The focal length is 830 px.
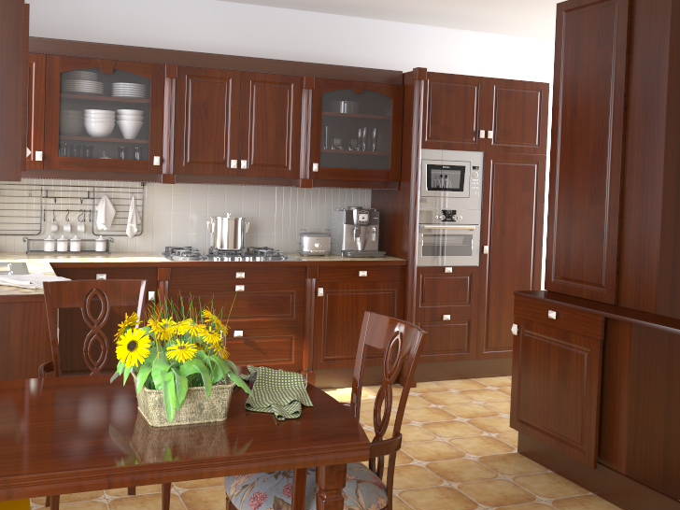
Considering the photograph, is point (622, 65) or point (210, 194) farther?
point (210, 194)

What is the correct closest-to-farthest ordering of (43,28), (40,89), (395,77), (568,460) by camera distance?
(568,460) < (40,89) < (43,28) < (395,77)

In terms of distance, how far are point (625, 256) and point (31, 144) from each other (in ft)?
10.3

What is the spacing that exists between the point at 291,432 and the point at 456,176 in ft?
12.6

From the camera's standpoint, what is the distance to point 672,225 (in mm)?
3408

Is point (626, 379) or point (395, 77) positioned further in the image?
point (395, 77)

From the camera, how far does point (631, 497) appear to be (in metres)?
3.38

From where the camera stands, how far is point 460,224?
18.0 feet

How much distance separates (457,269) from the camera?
18.0 ft

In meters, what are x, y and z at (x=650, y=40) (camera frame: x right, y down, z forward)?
(1.30, -0.90, 3.41)

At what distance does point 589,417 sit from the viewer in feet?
11.6

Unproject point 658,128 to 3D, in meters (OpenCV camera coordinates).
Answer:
(1.32, -0.52, 3.39)

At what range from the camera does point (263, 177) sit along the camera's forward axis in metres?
5.02

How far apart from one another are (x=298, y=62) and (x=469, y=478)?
2.69 metres

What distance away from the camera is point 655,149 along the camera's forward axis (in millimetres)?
3403

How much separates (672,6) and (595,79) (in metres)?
0.49

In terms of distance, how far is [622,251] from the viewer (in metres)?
3.59

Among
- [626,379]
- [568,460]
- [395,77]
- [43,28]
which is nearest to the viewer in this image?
[626,379]

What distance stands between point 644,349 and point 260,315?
2.34 m

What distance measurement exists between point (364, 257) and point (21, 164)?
2570 mm

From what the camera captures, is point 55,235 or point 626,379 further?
point 55,235

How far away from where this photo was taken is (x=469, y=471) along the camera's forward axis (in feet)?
12.5

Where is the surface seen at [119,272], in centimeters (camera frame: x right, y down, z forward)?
(-123, 9, 463)
